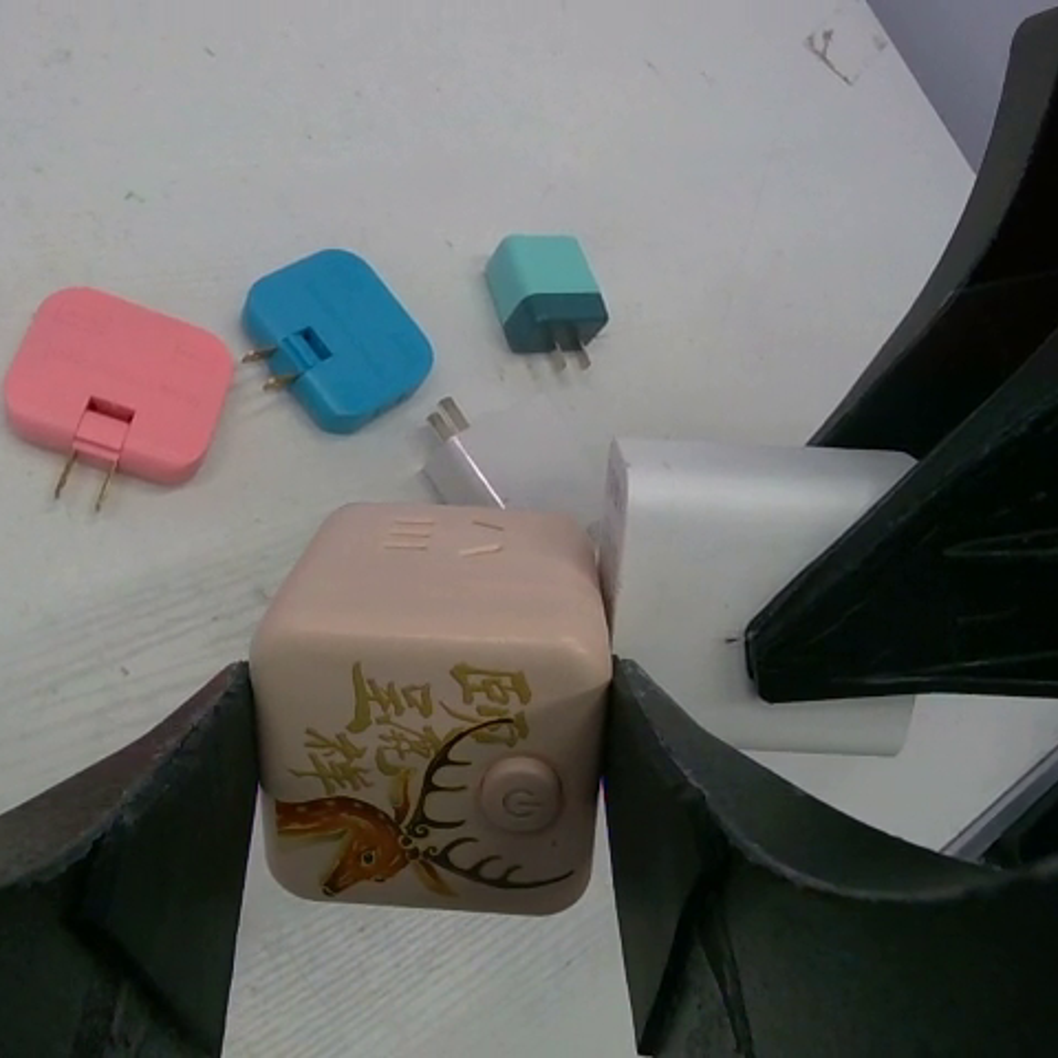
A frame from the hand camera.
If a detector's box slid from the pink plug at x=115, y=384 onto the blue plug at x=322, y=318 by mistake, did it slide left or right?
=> right
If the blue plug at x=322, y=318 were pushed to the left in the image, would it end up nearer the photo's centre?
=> no
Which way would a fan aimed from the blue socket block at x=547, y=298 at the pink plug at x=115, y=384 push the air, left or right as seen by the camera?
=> left
